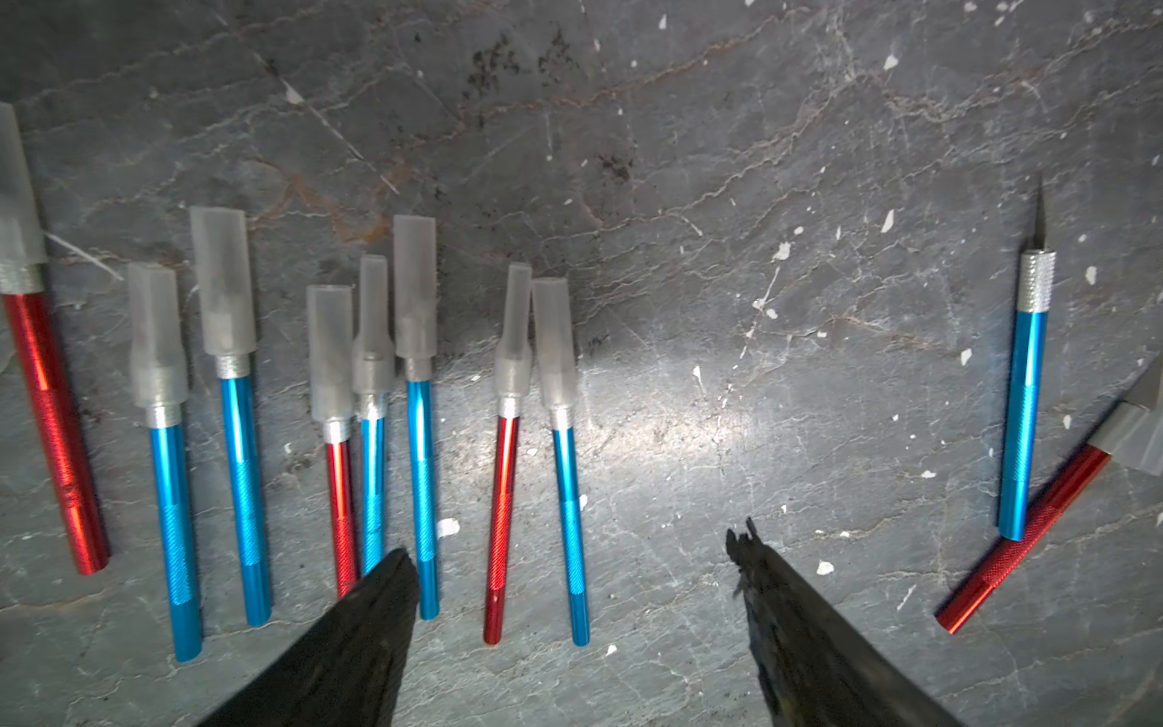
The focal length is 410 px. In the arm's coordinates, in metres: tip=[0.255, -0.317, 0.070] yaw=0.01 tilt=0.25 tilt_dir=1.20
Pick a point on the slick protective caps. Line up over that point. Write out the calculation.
Slick protective caps: pixel (414, 283)
Spot straight below the gripper: (567, 463)
Error right in the picture ~ -0.045 m
Error up in the picture ~ 0.060 m
Picture right, in the arm's axes = (cos(yaw), sin(yaw)) = (cos(0.01), sin(0.01)) = (1.000, 0.010)
Picture up, in the arm's axes = (-sin(yaw), cos(yaw)) = (-0.010, 1.000)
Move = error right * picture right + error up * picture up = -0.045 * (1.000, 0.010) + 0.060 * (-0.010, 1.000) = (-0.046, 0.060) m
Target = tip + move = (0.255, -0.317) + (-0.046, 0.060) = (0.209, -0.257) m
Distance to move = sqrt((-0.046)**2 + 0.060**2) = 0.076 m
Lined up before moving (within 0.02 m)? 0.076 >= 0.02, so no
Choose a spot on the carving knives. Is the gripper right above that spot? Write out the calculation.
Carving knives: pixel (421, 478)
Spot straight below the gripper: (567, 463)
Error right in the picture ~ -0.051 m
Error up in the picture ~ -0.002 m
Picture right, in the arm's axes = (cos(yaw), sin(yaw)) = (cos(0.01), sin(0.01)) = (1.000, 0.010)
Picture up, in the arm's axes = (-sin(yaw), cos(yaw)) = (-0.010, 1.000)
Move = error right * picture right + error up * picture up = -0.051 * (1.000, 0.010) + (-0.002) * (-0.010, 1.000) = (-0.051, -0.003) m
Target = tip + move = (0.255, -0.317) + (-0.051, -0.003) = (0.204, -0.320) m
Distance to move = sqrt((-0.051)**2 + (-0.003)**2) = 0.051 m
Lined up (within 0.02 m)? 0.051 >= 0.02, so no
